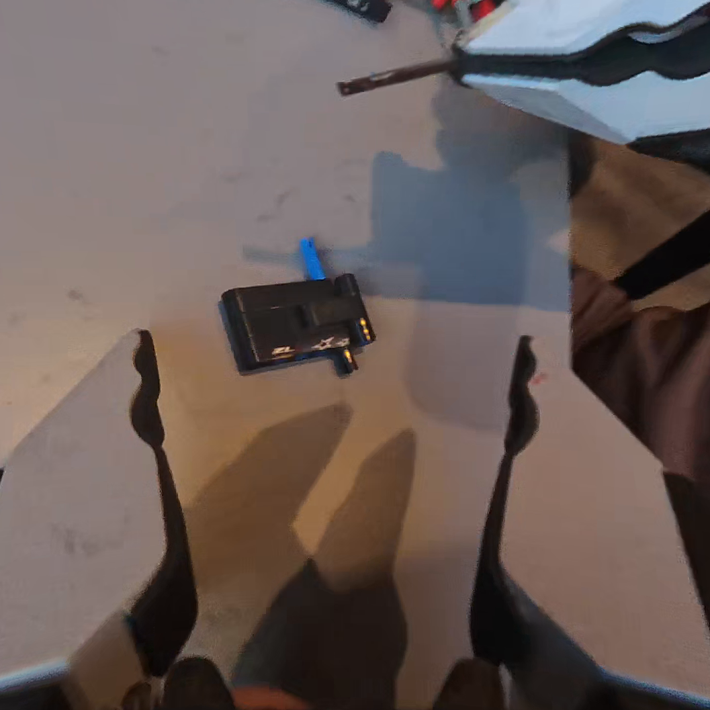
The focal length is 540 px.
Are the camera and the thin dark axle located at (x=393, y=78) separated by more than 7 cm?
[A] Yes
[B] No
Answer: A
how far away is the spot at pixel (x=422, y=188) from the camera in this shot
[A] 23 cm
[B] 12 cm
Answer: A
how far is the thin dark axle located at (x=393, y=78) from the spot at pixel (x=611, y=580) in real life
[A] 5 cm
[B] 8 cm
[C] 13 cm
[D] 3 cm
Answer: C
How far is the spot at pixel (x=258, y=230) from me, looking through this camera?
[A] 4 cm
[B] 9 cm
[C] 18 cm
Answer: C
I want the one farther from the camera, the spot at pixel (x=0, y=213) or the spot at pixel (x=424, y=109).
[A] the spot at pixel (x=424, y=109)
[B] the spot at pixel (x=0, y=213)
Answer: A
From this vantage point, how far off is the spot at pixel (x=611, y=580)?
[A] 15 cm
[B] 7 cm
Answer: B
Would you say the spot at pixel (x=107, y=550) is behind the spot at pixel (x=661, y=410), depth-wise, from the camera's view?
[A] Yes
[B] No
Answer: B
